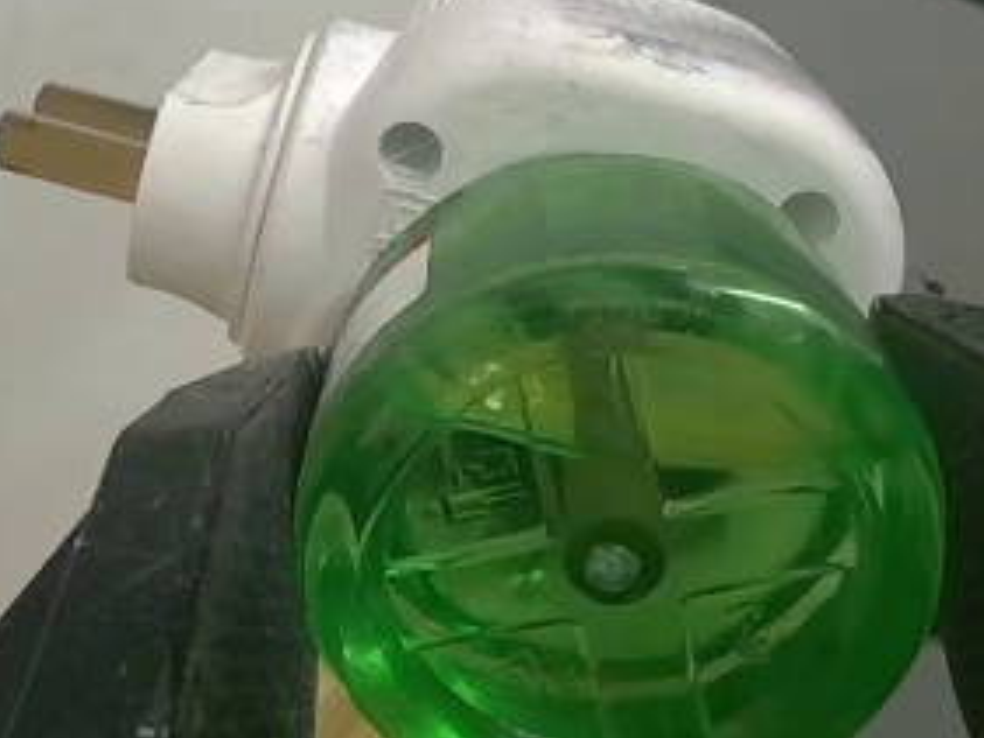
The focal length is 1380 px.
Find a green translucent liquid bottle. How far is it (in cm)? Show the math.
Position in the image: (618, 508)
Edges: (302, 487), (936, 487)
Size in pixels = 936 - 302 = 634 px
Real size: about 4.0 cm
Distance = focal length * real size / size in pixels = 1380 * 4.0 / 634 = 8.7 cm
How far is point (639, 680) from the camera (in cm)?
9.2
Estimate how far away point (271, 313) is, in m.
0.12
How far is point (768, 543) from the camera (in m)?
0.09
